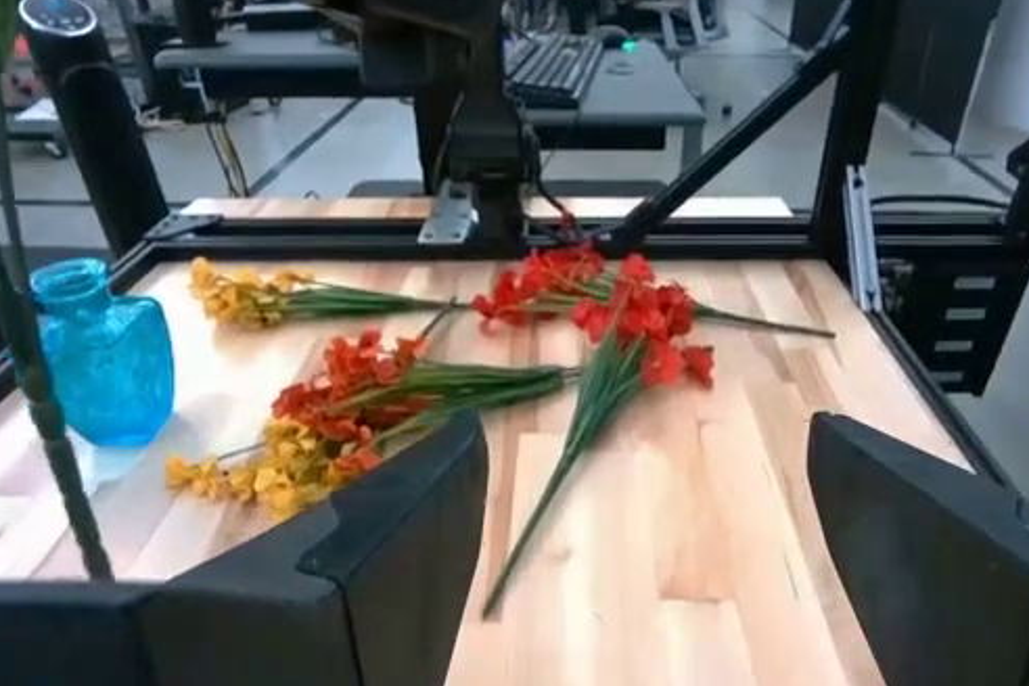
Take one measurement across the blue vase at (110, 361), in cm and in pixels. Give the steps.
Actual span ≈ 13.3 cm
Edge pixels: (90, 260), (127, 447)
Apparent span = √((127 − 90)² + (447 − 260)²) = 191 px
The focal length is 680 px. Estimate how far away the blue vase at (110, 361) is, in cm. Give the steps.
Distance = focal length × actual span ÷ apparent span = 680 × 13.3 ÷ 191 = 47.4 cm
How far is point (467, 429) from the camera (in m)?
0.099
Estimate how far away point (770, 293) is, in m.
0.680
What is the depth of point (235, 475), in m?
0.440
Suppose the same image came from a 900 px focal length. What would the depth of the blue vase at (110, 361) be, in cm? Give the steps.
Distance = focal length × actual span ÷ apparent span = 900 × 13.3 ÷ 191 = 62.7 cm
